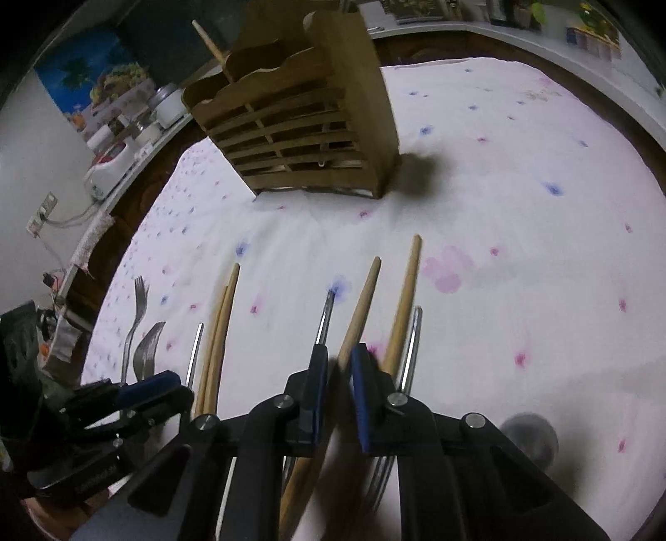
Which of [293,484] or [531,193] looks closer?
[293,484]

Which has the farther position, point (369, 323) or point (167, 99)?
point (167, 99)

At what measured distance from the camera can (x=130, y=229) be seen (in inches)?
30.24

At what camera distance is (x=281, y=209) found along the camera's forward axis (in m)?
0.21

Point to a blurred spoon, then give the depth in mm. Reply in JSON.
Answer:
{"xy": [529, 437], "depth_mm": 72}

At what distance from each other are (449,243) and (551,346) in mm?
81

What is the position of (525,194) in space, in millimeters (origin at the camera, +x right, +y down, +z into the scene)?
(127, -61, 130)

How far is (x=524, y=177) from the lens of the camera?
13.6 cm

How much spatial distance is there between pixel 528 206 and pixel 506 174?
3.4cm

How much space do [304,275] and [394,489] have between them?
5.20 inches

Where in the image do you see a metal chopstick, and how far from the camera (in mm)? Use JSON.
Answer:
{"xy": [325, 321], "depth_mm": 140}

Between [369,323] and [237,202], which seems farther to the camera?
[237,202]

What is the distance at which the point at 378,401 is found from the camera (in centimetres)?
7.8

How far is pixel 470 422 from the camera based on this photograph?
0.06m

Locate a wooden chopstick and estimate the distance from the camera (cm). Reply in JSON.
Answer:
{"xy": [364, 300], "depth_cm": 13.8}

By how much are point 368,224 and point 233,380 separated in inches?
5.20

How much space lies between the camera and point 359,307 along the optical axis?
0.446 feet

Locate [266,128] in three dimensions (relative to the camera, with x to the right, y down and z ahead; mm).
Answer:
(-51, -111, 153)

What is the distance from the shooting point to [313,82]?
0.357ft

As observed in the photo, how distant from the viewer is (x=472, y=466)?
4.8 cm
